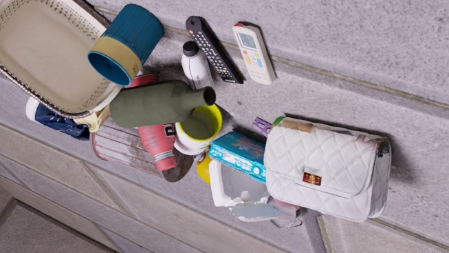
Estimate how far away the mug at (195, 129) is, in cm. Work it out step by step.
Opposite edges: (198, 106), (198, 154)
Actual size ≈ 8.9 cm
Size in pixels = 154 − 106 = 48 px
Focal length ≈ 630 px
Depth = focal length × actual size ÷ size in pixels = 630 × 8.9 ÷ 48 = 116.8 cm
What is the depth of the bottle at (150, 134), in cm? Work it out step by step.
Opposite edges: (139, 75), (166, 170)
Actual size ≈ 18.3 cm
Size in pixels = √((166 − 139)² + (170 − 75)²) = 99 px
Depth = focal length × actual size ÷ size in pixels = 630 × 18.3 ÷ 99 = 116.5 cm
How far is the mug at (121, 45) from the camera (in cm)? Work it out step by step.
Opposite edges: (151, 12), (103, 76)
Actual size ≈ 13.0 cm
Size in pixels = √((151 − 103)² + (76 − 12)²) = 80 px
Depth = focal length × actual size ÷ size in pixels = 630 × 13.0 ÷ 80 = 102.4 cm
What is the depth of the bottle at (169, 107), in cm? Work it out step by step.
Opposite edges: (109, 109), (215, 96)
Actual size ≈ 17.7 cm
Size in pixels = √((215 − 109)² + (109 − 96)²) = 107 px
Depth = focal length × actual size ÷ size in pixels = 630 × 17.7 ÷ 107 = 104.2 cm
